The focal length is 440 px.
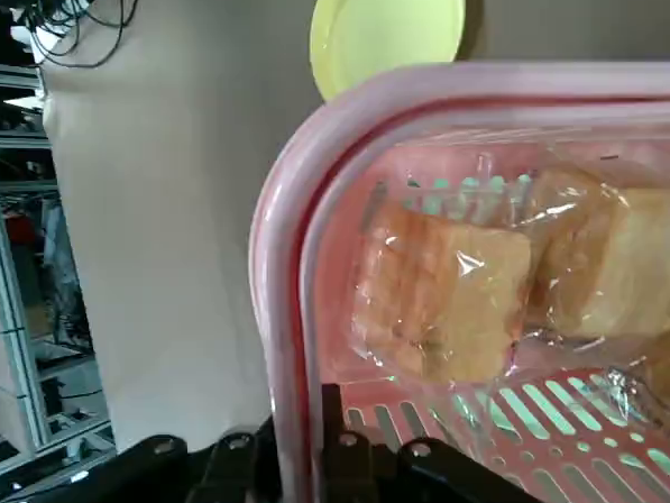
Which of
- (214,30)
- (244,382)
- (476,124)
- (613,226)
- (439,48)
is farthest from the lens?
(244,382)

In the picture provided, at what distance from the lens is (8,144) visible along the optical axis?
1463 mm

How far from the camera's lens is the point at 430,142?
227 millimetres

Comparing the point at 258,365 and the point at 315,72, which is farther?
the point at 258,365

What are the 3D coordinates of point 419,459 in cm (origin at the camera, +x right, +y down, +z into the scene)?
(2.0, 4.9, 10.2)

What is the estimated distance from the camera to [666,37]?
299mm

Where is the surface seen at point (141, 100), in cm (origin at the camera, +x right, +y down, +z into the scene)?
(-34.4, -27.0, 77.7)

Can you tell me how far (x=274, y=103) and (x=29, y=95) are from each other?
0.952 meters

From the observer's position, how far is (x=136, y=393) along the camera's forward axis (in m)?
1.006

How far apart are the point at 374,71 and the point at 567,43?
18.7 cm

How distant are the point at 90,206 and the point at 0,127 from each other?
2.699 ft

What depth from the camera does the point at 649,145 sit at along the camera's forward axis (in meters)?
0.218

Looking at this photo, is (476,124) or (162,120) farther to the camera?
(162,120)

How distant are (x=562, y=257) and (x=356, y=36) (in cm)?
33.5

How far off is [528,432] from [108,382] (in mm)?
1140

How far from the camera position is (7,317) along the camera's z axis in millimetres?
1521

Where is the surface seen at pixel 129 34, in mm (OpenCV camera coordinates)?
(-363, -384, 769)

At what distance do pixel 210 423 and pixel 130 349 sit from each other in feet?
1.014

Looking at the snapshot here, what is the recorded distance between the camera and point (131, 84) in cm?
79.1

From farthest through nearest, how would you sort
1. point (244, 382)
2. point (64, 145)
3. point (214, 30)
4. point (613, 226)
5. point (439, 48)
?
point (64, 145)
point (244, 382)
point (214, 30)
point (439, 48)
point (613, 226)

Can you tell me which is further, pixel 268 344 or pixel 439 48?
pixel 439 48

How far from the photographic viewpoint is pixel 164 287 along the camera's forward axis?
83.5 centimetres

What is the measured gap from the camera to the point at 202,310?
2.483 ft
